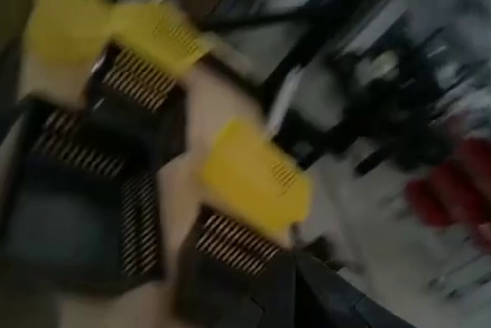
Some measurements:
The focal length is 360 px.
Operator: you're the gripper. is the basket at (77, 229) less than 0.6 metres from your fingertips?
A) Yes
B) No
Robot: A)
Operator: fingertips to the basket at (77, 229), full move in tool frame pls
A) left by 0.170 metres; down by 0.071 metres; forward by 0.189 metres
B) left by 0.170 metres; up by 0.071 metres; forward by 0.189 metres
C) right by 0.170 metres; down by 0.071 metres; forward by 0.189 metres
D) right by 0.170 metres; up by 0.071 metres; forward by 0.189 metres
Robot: A)
